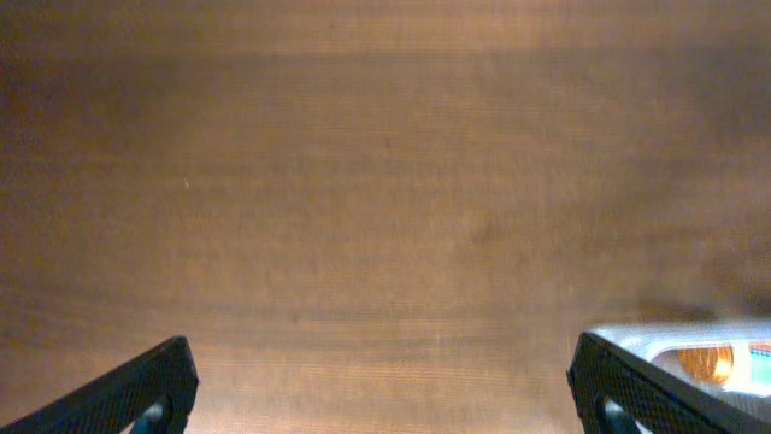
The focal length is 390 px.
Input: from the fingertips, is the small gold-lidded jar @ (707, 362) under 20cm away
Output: No.
